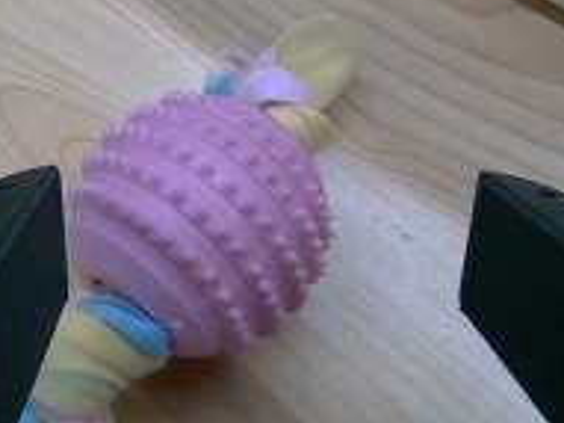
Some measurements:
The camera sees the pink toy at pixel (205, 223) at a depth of 11.7 centimetres.
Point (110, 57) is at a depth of 19.6 centimetres.
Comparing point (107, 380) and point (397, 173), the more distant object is point (397, 173).
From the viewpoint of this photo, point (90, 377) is 11.7 centimetres away.
